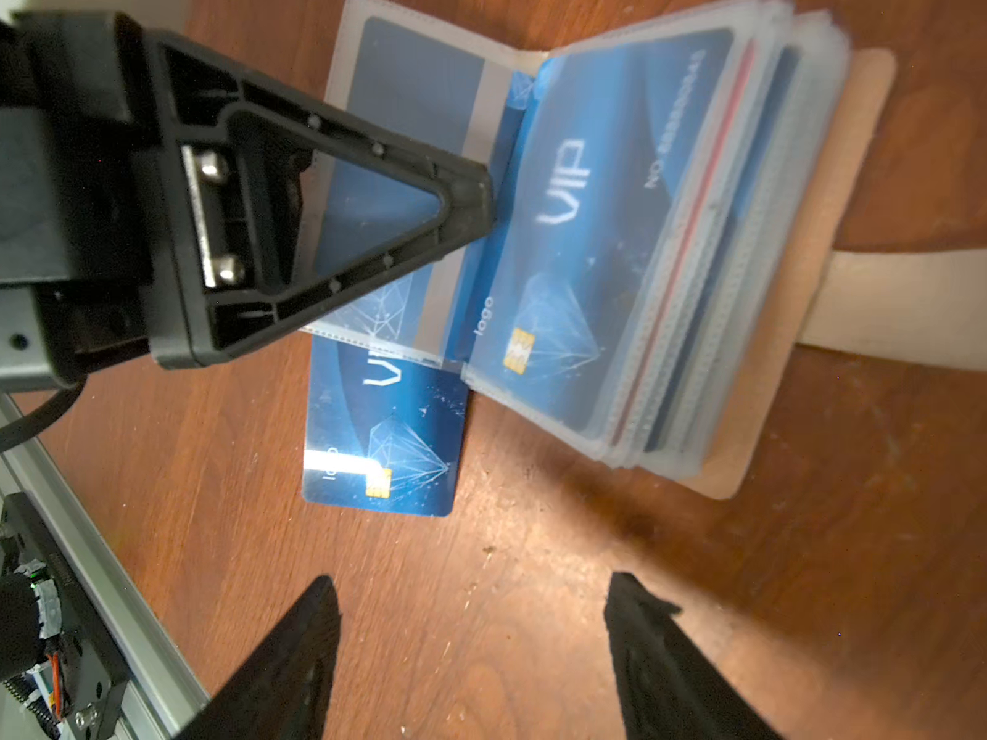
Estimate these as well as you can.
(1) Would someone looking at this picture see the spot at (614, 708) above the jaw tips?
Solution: no
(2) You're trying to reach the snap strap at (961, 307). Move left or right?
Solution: right
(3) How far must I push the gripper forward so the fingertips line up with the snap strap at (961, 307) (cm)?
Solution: 2.3
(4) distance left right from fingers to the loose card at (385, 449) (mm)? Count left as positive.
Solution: +33
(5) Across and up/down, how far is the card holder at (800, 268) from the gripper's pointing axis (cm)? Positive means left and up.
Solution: -7.8, +6.2
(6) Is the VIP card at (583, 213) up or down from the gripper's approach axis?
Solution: up
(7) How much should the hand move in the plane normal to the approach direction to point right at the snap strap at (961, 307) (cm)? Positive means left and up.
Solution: -10.4, +5.8
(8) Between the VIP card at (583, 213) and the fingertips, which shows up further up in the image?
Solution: the VIP card at (583, 213)
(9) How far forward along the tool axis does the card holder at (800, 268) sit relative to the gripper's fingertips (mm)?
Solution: 38
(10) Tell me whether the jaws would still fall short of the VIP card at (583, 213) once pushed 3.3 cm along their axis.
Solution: yes
